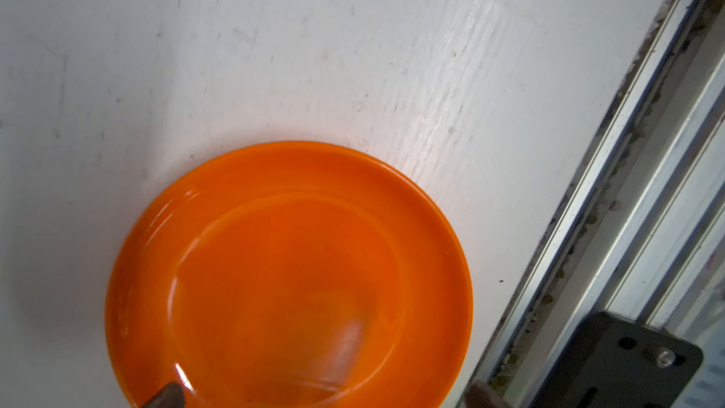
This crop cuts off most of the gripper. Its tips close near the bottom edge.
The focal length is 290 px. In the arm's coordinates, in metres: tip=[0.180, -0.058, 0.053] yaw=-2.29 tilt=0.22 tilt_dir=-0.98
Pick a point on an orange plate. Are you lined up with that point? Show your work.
Orange plate: at (289, 308)
Where the gripper would land: (316, 321)
Gap right in the image: about -0.012 m
Gap up in the image: about 0.006 m
Image right, in the arm's axes = (cos(yaw), sin(yaw)) = (cos(-2.29), sin(-2.29)) = (-0.659, -0.752)
Image up, in the arm's axes = (-sin(yaw), cos(yaw)) = (0.752, -0.659)
Move = gap right * image right + gap up * image up = -0.012 * (-0.659, -0.752) + 0.006 * (0.752, -0.659) = (0.012, 0.005) m
Goal = tip + move = (0.180, -0.058) + (0.012, 0.005) = (0.192, -0.053) m
Distance to move = sqrt(0.012^2 + 0.005^2) = 0.013 m
Lined up (within 0.02 m)? 0.013 < 0.02, so yes
